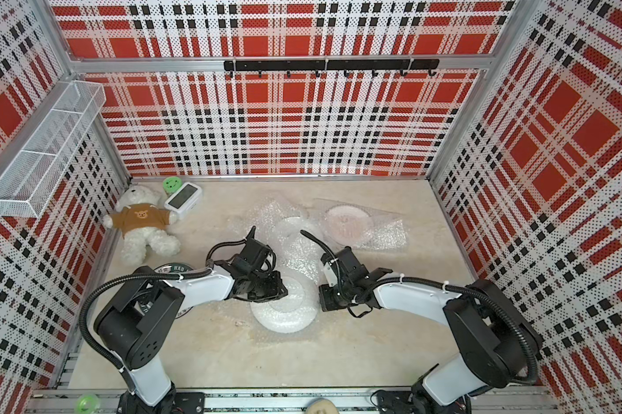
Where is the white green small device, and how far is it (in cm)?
(180, 202), 110.0 cm
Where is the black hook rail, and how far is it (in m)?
(316, 67), 0.894 m
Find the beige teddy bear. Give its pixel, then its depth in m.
(145, 223), 1.030 m
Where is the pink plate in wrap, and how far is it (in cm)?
(348, 225), 108.5 cm
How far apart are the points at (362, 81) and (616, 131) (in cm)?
57.8
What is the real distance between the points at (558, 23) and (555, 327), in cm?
70.0
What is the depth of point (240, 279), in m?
0.690
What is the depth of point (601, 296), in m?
0.649
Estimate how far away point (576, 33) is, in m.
0.696
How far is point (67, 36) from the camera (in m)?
0.865
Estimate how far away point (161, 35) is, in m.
0.867
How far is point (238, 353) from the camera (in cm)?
83.3
